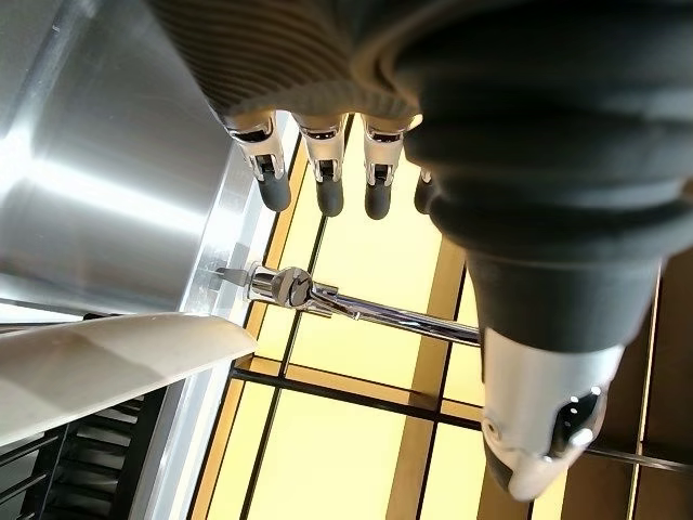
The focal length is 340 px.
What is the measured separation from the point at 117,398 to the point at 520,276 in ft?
0.543

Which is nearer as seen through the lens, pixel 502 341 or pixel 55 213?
pixel 502 341

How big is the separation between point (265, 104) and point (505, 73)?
69 millimetres

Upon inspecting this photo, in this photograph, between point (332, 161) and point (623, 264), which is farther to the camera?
point (332, 161)

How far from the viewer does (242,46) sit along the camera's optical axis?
75 mm

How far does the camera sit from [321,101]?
0.093 m

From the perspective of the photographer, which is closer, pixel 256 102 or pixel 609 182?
pixel 609 182

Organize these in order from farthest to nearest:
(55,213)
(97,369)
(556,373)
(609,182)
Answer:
(55,213), (97,369), (556,373), (609,182)

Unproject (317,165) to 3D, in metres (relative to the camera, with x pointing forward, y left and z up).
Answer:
(0.183, 0.020, 0.062)

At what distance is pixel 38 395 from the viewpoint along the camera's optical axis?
124 mm

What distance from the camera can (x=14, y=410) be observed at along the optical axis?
0.116 m

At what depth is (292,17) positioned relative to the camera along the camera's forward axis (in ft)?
0.218

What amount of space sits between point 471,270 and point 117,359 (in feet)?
0.524

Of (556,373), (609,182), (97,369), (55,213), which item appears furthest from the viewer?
(55,213)

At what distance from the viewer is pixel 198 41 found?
79mm

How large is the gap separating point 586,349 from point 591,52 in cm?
5.6

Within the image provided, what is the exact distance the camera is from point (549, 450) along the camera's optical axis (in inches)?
3.66

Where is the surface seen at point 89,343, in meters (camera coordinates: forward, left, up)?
(0.152, 0.118, -0.029)

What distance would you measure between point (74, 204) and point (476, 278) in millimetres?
280

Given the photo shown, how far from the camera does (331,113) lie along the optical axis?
0.103 meters

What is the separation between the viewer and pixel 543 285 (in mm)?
68

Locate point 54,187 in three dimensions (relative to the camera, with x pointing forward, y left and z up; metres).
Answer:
(0.227, 0.200, 0.061)

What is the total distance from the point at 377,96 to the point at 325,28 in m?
0.022
